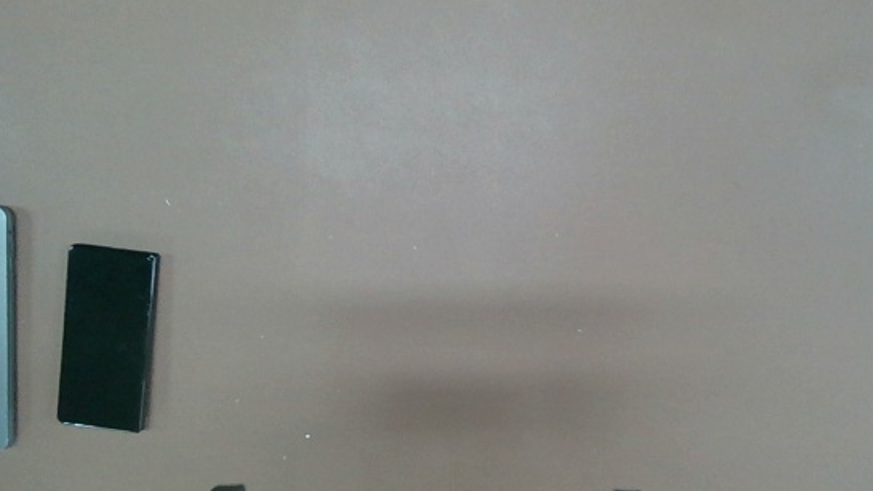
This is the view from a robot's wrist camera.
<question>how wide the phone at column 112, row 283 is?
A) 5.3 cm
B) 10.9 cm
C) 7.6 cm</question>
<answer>C)</answer>
